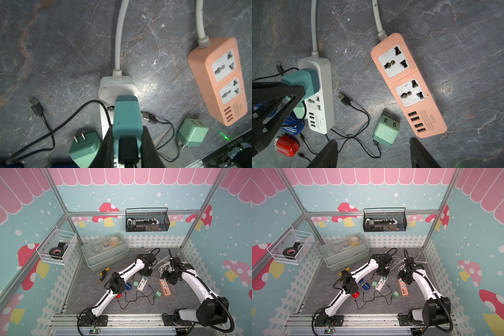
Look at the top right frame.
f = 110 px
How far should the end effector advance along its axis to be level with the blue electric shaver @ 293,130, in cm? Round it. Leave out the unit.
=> 15
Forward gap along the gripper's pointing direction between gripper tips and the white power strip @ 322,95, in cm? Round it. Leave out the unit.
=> 13
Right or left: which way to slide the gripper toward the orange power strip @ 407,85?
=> right
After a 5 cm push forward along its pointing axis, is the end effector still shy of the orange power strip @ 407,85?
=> Yes
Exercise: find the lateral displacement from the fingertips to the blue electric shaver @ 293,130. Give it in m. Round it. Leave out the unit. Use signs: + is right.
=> -0.21
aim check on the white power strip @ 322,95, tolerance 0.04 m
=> No
